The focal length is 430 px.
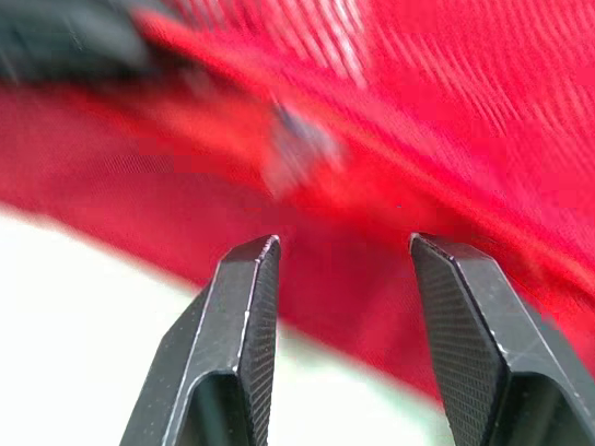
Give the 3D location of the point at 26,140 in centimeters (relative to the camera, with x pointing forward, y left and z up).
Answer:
(11.4, 7.3, 2.2)

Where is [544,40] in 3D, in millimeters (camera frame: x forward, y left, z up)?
(104, -61, 45)

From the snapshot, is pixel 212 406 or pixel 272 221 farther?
pixel 272 221

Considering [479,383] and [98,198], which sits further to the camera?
[98,198]

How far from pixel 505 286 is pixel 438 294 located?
1.4 cm

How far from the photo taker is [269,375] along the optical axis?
0.075 metres

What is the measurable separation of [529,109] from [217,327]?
0.089 m

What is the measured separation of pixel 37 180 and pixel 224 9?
2.71 inches

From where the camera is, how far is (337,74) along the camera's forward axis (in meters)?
0.099

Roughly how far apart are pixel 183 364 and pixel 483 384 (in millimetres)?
44

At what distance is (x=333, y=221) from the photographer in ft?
0.365

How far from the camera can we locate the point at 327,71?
0.099m

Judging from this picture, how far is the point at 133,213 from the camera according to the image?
0.118 meters

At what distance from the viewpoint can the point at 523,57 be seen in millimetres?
103

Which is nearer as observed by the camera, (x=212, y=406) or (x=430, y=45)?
(x=212, y=406)

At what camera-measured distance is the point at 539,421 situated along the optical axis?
59mm

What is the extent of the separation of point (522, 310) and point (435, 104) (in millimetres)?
54

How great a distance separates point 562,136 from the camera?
10.3cm

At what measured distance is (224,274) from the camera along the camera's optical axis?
2.95 inches

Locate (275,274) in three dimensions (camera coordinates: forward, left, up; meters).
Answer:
(0.087, 0.005, -0.011)

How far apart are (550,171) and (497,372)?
6.4 centimetres
